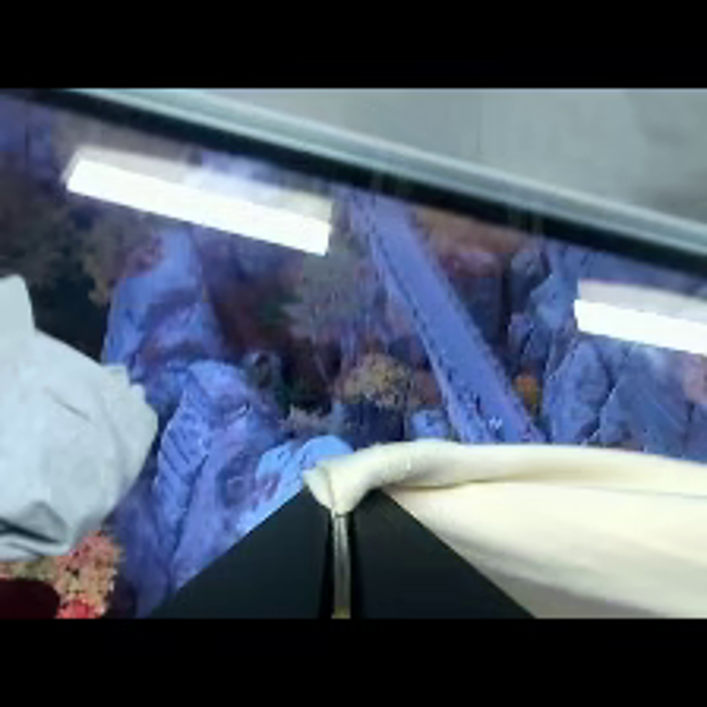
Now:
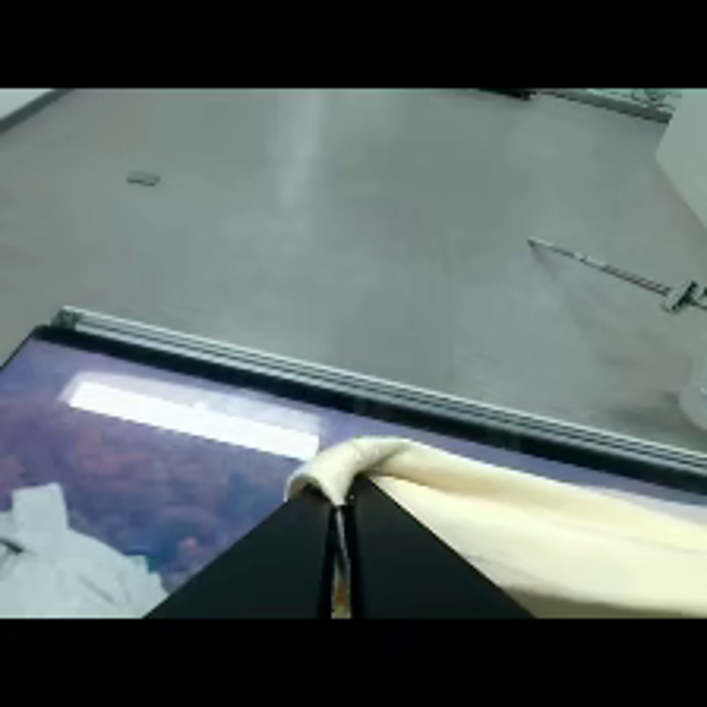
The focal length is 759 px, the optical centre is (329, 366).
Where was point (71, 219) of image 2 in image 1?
out of view
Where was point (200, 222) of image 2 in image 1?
out of view
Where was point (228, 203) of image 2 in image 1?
out of view
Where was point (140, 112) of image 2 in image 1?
out of view
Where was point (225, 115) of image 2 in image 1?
out of view
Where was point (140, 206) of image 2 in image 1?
out of view
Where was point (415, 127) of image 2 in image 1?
out of view
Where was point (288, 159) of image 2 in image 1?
out of view
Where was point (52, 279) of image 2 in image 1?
out of view
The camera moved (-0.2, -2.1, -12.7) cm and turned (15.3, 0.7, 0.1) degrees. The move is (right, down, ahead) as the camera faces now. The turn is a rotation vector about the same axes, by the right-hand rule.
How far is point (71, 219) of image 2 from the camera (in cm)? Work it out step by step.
Same point in image 1: out of view, so can't triangulate
Depth ≈ 132.3 cm
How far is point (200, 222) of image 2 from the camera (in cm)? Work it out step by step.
Same point in image 1: out of view, so can't triangulate
Depth ≈ 140.8 cm
